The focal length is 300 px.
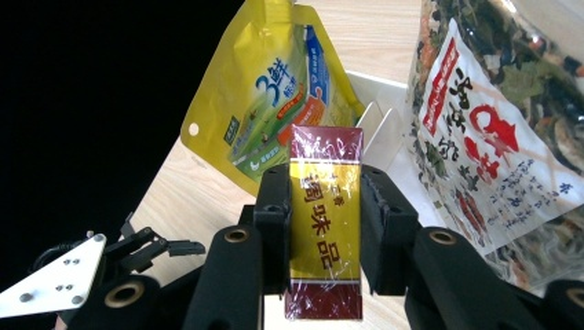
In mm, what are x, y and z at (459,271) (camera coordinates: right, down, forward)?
(32, 20, 56)

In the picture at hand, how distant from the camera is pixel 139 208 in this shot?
1.709 ft

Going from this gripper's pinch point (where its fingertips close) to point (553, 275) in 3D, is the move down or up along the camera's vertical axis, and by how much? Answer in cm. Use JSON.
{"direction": "down", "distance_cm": 4.4}

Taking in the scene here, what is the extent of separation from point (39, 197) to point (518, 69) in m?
1.16

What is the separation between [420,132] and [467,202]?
0.06 metres

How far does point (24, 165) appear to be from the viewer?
2.762ft

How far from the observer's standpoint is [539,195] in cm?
12.2

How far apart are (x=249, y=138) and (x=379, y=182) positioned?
137 mm

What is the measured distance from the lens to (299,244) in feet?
0.29

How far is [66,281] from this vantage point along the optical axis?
24.7cm

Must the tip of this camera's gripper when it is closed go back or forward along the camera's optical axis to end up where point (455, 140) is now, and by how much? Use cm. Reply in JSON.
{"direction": "forward", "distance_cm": 6.0}

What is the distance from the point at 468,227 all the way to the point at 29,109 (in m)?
1.04

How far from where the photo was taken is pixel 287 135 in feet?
0.78

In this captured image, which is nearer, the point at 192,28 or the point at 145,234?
the point at 145,234

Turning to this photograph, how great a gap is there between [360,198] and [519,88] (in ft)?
0.26

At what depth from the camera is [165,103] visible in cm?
107.6

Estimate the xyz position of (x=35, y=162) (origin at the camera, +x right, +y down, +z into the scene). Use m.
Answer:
(-0.741, -0.006, 0.857)

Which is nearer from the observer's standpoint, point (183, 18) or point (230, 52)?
point (230, 52)

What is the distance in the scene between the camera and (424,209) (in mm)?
287

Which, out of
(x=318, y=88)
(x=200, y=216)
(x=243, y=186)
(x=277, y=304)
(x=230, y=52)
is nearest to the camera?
(x=230, y=52)

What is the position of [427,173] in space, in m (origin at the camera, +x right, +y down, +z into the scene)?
(0.115, 0.008, 0.253)

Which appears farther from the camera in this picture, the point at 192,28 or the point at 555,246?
the point at 192,28

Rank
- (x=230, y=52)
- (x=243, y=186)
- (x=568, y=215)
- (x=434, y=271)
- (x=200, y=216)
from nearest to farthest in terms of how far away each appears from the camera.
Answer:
(x=434, y=271) < (x=568, y=215) < (x=230, y=52) < (x=243, y=186) < (x=200, y=216)

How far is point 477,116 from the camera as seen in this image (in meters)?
0.14

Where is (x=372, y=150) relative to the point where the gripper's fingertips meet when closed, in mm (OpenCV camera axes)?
(66, -20, 165)

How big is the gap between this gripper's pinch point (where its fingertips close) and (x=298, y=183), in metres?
0.02

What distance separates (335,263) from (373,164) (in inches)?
8.50
